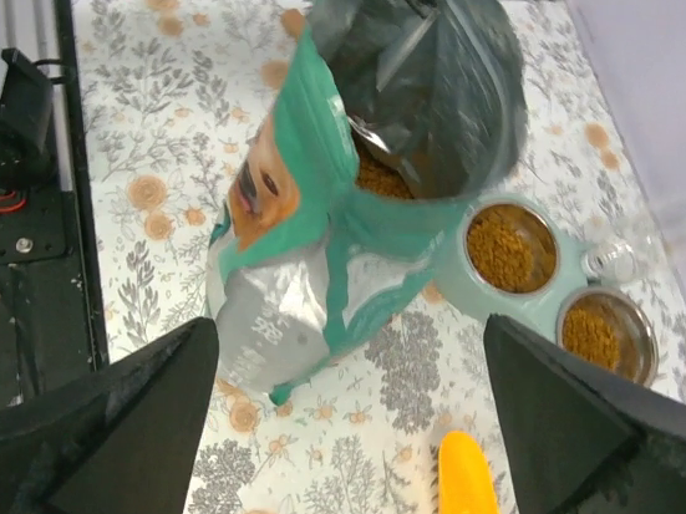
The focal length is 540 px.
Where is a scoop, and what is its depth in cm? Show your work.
Location: (468, 497)
Opposite edges: (437, 491), (494, 491)
Apparent size = 494 - 437 = 57 px
Physical size ≈ 5.8 cm
Depth = focal length * physical size / apparent size = 540 * 5.8 / 57 = 54.9 cm
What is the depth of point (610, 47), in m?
0.788
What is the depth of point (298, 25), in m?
0.681
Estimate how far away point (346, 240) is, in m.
0.260
